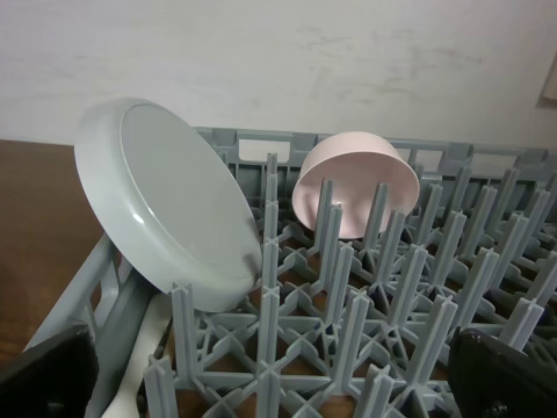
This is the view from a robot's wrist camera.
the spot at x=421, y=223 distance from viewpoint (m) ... 0.39
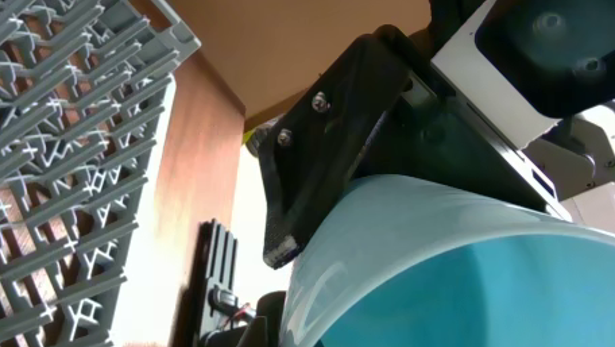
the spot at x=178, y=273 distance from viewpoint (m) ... 0.54
